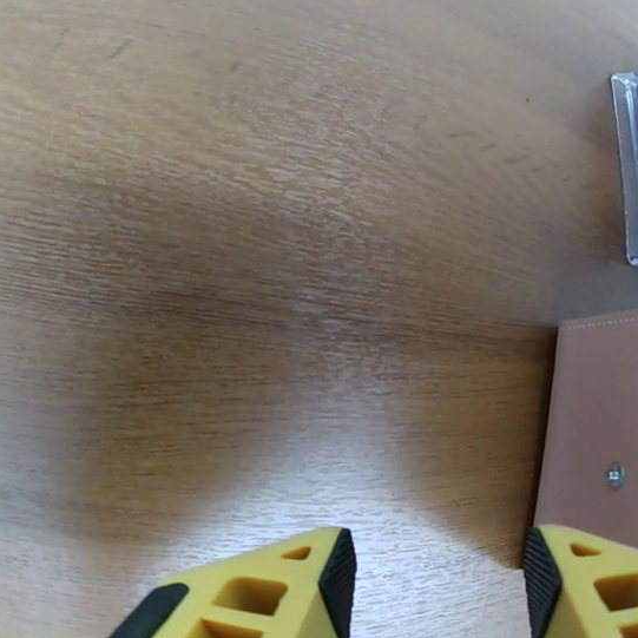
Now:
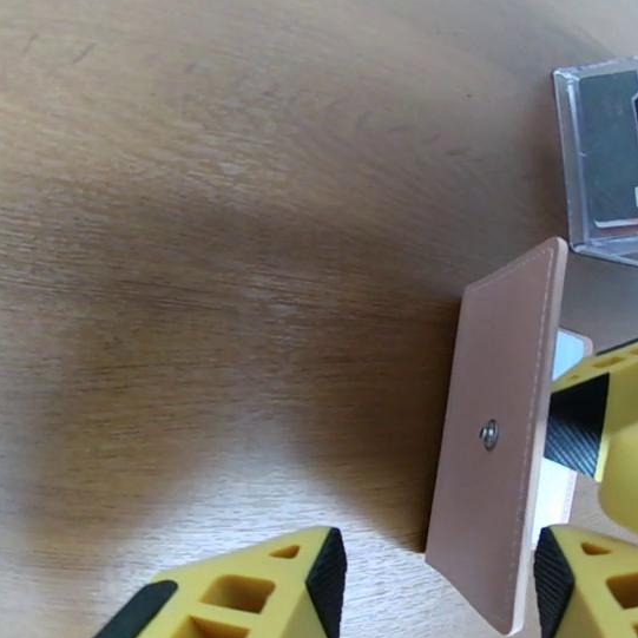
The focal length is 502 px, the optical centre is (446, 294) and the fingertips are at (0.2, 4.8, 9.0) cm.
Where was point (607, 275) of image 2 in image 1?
out of view
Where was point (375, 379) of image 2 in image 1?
[429, 397]
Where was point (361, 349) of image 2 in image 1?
[415, 366]
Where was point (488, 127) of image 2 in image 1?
[547, 134]
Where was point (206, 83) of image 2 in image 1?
[254, 82]
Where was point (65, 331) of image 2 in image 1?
[100, 345]
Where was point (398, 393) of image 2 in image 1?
[455, 412]
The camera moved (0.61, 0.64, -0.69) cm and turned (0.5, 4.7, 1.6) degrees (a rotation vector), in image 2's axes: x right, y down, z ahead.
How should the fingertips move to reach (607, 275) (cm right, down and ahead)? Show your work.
In image 1: out of view, so can't triangulate
Depth ≈ 25.8 cm
Right of the camera ≈ 8.7 cm
Down from the camera ≈ -1.0 cm
Offset = (right, down, depth) − fingertips = (8.7, -1.0, 25.8) − (0.2, 4.8, 9.0) = (8.5, -5.8, 16.8) cm
If I closed now, would that point be between the fingertips? no
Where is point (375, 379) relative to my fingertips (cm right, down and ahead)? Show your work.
In image 1: (429, 397)
Lens distortion: small
Without the rotation = (429, 397) rotated by (-0.5, -4.7, -1.6) degrees = (390, 403)
Disparity in y = 403 − 379 = 24 px
Pixels from centre = 403 − 294 = 109 px
Depth = (focal length × move down − pixels from centre × move ahead) ÷ disparity = (502 × 0.64 − 109 × (-0.69)) ÷ 24 = (321.28 − (-75.21)) ÷ 24 = 396.49 ÷ 24 = 16.5 cm
Right of the camera = (x − centre x) × depth ÷ focal length = (375 − 446) × 16.5 ÷ 502 = -2.3 cm
Down from the camera = (y − centre y) × depth ÷ focal length = (379 − 294) × 16.5 ÷ 502 = 2.8 cm
Offset = (right, down, depth) − fingertips = (-2.3, 2.8, 16.5) − (0.2, 4.8, 9.0) = (-2.5, -2.0, 7.5) cm
If I closed now, would that point be between the fingertips? no
